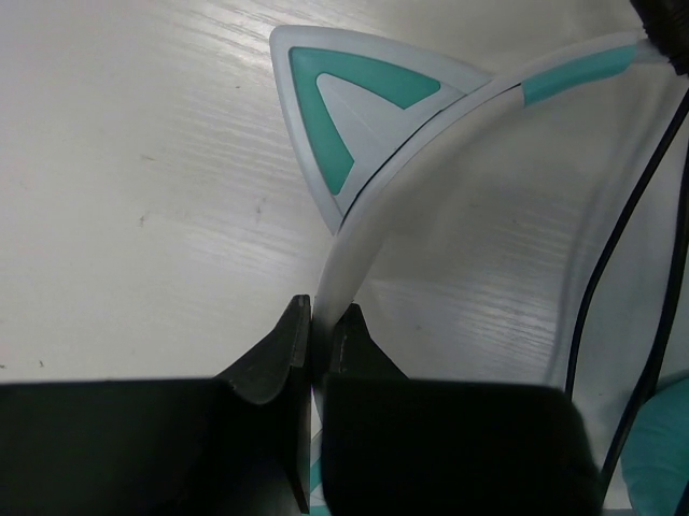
(1) So is the spot at (498, 309) further from the camera than 10 centimetres, would you say? Write 1 for yes and 0 for no.
Solution: 1
(2) the spot at (564, 176) further than 6.4 centimetres from cam
Write 1 for yes and 0 for no.
Solution: 1
(3) I'd like the distance from the camera to the spot at (356, 345). A rough figure will do.
Solution: 10 centimetres
